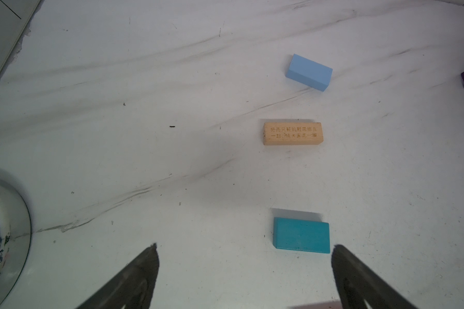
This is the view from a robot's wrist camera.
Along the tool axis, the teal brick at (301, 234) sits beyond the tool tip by 6.8 cm.
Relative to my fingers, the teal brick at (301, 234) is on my right.
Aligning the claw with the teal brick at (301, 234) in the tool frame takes 6.9 cm to the right and 7.0 cm down.
